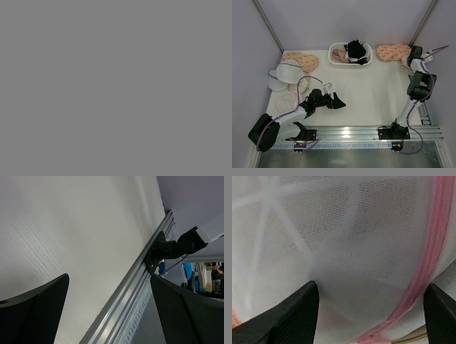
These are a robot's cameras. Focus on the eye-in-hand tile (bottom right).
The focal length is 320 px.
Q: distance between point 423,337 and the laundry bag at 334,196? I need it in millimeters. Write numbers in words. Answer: eighty-eight millimetres
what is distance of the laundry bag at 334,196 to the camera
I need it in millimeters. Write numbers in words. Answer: one hundred thirty-eight millimetres
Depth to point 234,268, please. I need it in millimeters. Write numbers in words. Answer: one hundred seventy-four millimetres
